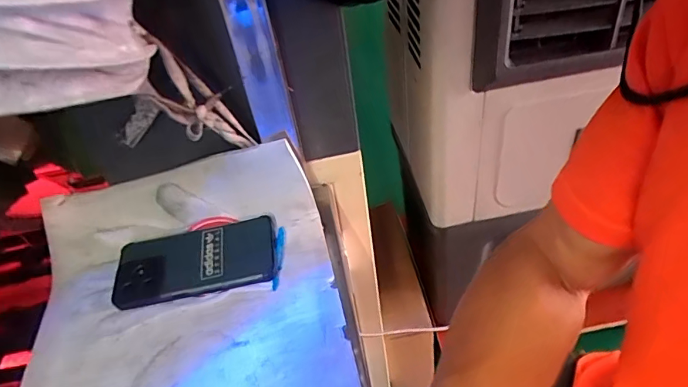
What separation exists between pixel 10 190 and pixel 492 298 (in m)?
0.570

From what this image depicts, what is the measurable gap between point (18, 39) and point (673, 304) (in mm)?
392

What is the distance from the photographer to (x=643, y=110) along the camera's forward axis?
0.285 meters

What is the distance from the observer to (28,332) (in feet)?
1.729

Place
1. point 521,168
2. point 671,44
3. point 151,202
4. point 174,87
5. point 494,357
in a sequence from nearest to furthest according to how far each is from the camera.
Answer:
1. point 671,44
2. point 494,357
3. point 174,87
4. point 151,202
5. point 521,168

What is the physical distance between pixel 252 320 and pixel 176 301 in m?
0.081

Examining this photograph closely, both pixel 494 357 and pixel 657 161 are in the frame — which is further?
pixel 494 357

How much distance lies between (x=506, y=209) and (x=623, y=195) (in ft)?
1.719

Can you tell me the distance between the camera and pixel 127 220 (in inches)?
20.97

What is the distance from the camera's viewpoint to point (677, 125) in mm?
247

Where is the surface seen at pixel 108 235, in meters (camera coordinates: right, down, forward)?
(-0.263, 0.047, 0.524)

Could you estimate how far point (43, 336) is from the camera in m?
0.455

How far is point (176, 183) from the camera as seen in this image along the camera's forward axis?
532mm

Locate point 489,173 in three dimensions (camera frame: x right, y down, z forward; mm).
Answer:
(234, -33, 754)

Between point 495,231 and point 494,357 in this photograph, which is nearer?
point 494,357

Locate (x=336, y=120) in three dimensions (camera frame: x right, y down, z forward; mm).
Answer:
(-9, -87, 558)

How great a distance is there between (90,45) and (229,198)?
257 mm

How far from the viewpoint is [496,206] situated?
808mm

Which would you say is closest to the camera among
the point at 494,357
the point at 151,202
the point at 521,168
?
the point at 494,357

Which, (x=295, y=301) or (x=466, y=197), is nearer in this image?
(x=295, y=301)

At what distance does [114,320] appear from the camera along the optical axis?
18.12 inches

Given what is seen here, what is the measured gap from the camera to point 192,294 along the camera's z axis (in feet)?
1.535

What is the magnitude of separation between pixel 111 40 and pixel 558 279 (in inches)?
14.77
